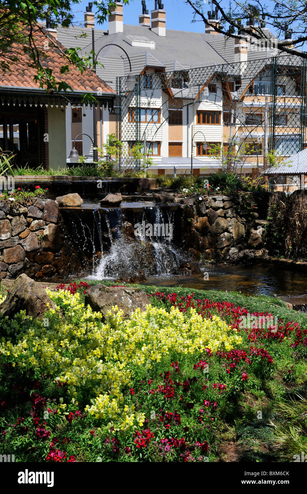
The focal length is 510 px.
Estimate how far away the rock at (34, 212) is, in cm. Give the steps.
Opposite edges: (27, 213), (43, 213)
True span ≈ 37.3 cm
Span in pixels = 43 − 27 = 16 px
Depth = focal length × true span ÷ span in pixels = 510 × 37.3 ÷ 16 = 1188.9 cm
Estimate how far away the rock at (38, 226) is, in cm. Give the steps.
Opposite edges: (29, 226), (45, 223)
True span ≈ 38.7 cm
Span in pixels = √((45 − 29)² + (226 − 223)²) = 16 px
Depth = focal length × true span ÷ span in pixels = 510 × 38.7 ÷ 16 = 1233.6 cm
